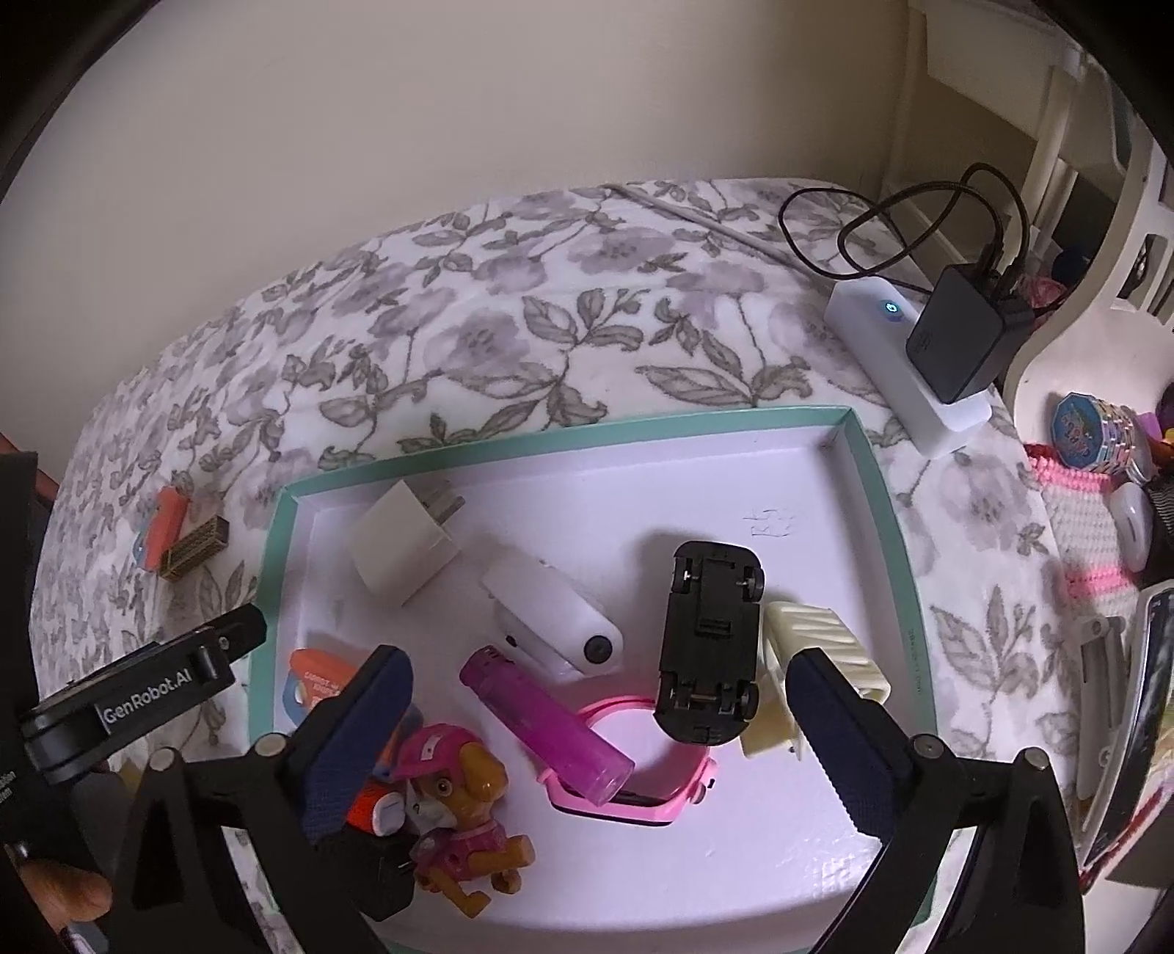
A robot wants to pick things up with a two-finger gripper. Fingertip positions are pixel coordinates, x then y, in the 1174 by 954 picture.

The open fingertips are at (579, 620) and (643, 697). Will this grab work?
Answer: No

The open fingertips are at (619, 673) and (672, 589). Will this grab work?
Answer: No

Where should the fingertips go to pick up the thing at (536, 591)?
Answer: [[528, 663], [602, 579]]

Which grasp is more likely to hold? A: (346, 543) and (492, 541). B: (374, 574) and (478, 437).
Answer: A

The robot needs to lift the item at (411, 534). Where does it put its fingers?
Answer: [[357, 626], [478, 494]]

